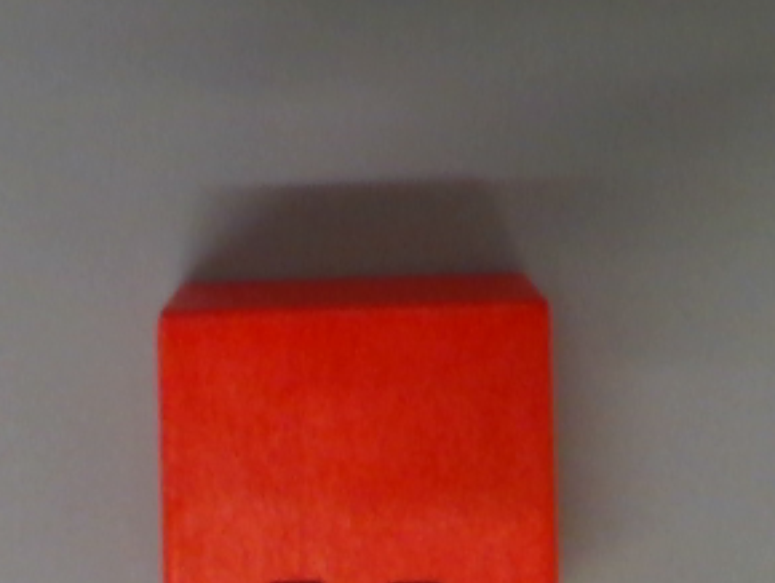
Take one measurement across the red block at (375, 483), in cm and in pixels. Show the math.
Real size ~ 4.3 cm
Edge pixels: (164, 490), (551, 478)
Size in pixels = sqrt((551 - 164)**2 + (490 - 478)**2) = 387 px
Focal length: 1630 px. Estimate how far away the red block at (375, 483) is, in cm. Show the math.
Depth = focal length * real size / size in pixels = 1630 * 4.3 / 387 = 18.1 cm
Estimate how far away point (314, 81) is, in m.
0.20
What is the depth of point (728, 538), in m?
0.20
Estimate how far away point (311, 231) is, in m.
0.20
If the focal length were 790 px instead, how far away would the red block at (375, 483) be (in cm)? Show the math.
Depth = focal length * real size / size in pixels = 790 * 4.3 / 387 = 8.8 cm
